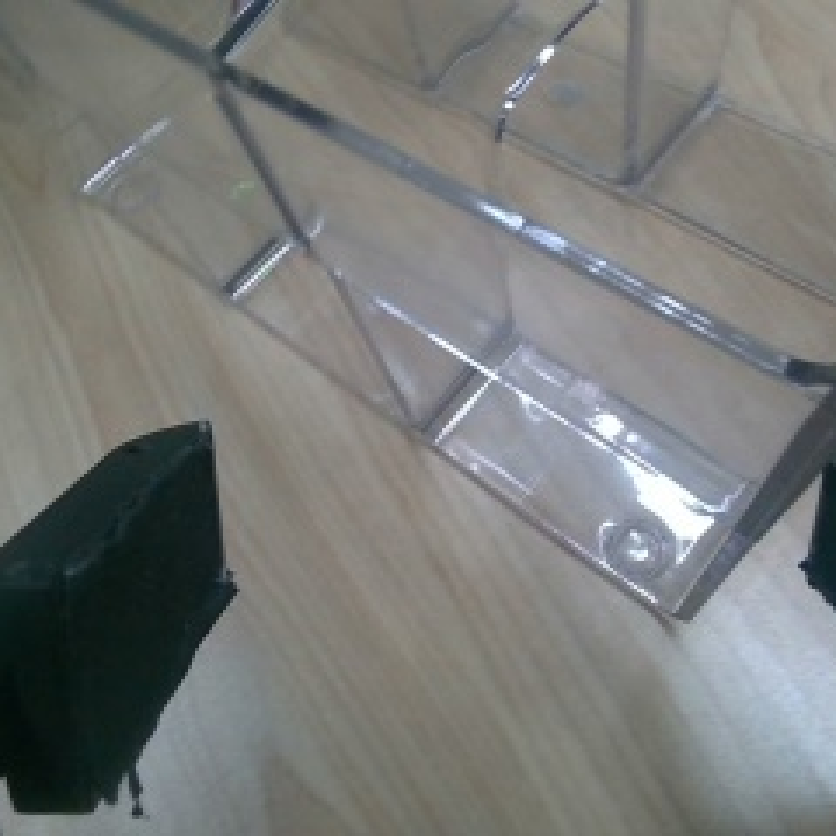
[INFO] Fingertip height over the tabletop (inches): 3.1
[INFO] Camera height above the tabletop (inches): 7.2
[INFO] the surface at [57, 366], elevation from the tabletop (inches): 0.0
